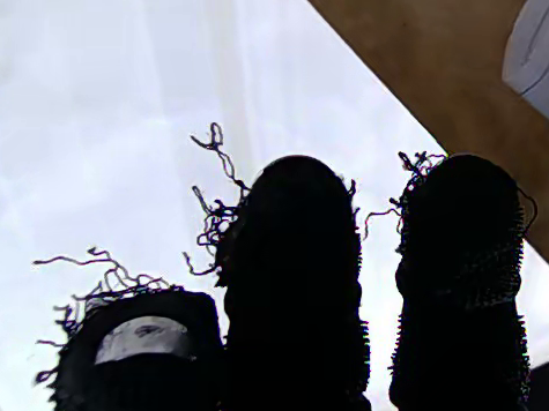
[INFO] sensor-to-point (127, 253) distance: 55.6cm
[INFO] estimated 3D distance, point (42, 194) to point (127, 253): 8.2cm
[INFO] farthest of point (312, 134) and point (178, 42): Point (312, 134)
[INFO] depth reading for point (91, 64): 46.0cm
